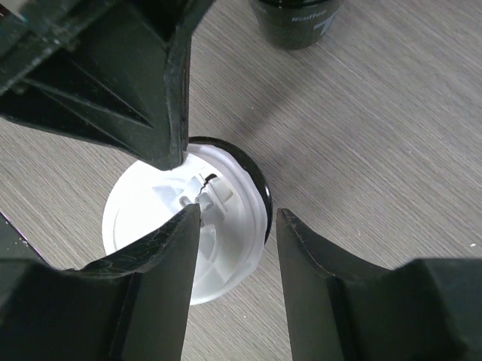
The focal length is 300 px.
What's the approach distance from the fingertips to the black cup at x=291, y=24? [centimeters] 12.6cm in the pointing direction.
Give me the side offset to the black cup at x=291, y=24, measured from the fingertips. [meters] 0.036m to the right, more or less.
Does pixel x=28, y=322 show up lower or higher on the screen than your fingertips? Pixel x=28, y=322 is lower in the image.
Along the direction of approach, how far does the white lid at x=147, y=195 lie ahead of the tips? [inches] Something like 0.7in.
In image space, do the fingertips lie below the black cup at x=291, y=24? Yes.
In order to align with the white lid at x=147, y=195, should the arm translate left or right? Confirmed: left.
